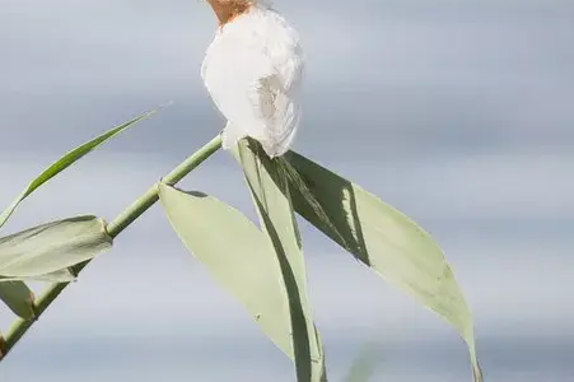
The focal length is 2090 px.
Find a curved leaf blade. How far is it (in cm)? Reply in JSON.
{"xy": [233, 257], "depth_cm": 107.6}
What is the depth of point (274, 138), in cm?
107.3
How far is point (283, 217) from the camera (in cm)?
105.8
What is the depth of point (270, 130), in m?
1.07
